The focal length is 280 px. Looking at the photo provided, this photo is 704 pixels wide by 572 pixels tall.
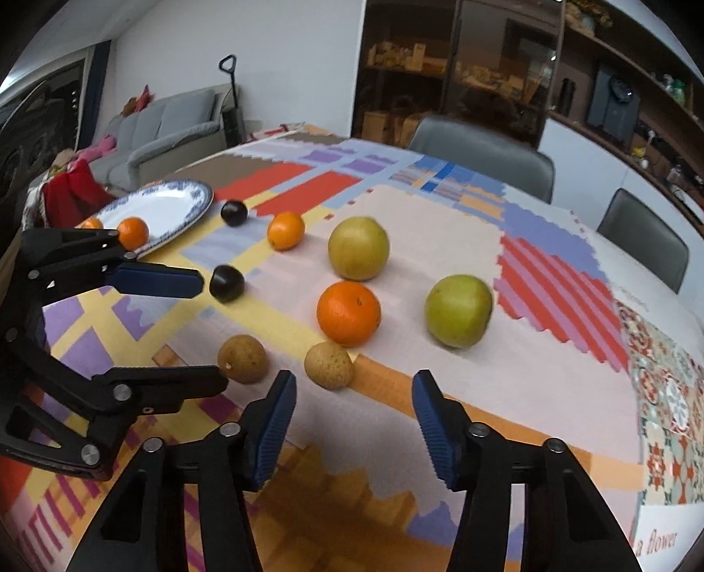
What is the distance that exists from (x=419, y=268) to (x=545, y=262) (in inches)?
7.50

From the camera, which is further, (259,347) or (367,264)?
(367,264)

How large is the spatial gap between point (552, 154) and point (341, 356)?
111.1cm

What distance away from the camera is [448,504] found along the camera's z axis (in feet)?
0.342

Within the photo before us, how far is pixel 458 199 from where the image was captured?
39.4 centimetres

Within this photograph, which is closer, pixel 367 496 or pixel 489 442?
pixel 489 442

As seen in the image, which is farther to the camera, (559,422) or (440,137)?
(440,137)

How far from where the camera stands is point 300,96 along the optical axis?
1496 mm

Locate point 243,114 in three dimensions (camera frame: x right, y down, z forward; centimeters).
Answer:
(-83.7, -134.7, 174.1)

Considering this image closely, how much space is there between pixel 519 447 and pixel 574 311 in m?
0.246

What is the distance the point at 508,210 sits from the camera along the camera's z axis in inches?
15.69

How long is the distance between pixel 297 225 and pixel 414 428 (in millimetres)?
185

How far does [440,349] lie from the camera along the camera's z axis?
0.181 meters

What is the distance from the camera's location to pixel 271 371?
15.8cm

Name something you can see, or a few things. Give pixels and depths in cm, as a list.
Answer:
- plate (178, 202): 30.6 cm

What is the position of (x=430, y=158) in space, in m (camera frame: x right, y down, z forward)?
(0.175, -0.287, 0.560)

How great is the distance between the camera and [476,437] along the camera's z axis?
70 mm

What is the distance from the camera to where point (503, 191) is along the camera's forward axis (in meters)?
0.477
